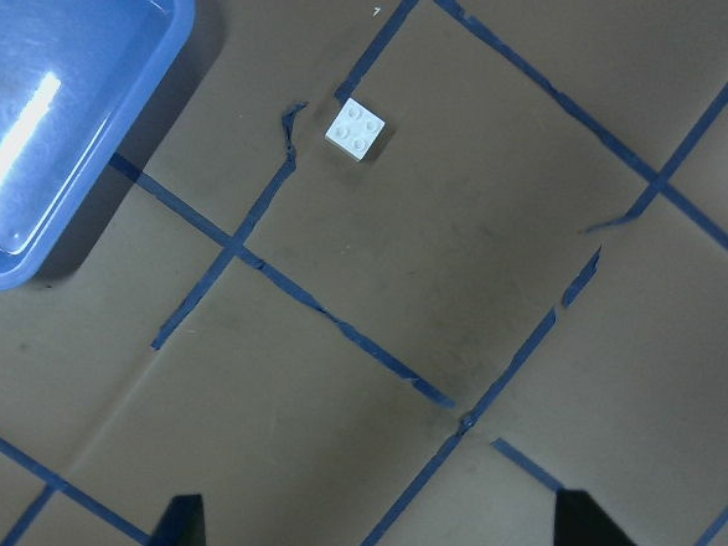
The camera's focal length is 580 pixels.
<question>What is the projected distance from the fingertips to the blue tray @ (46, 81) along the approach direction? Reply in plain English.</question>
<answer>About 0.279m along the axis.</answer>
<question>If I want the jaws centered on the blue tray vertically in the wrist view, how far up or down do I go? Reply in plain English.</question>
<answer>0.185m up in the tool frame.</answer>
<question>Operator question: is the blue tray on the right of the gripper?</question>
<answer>No</answer>
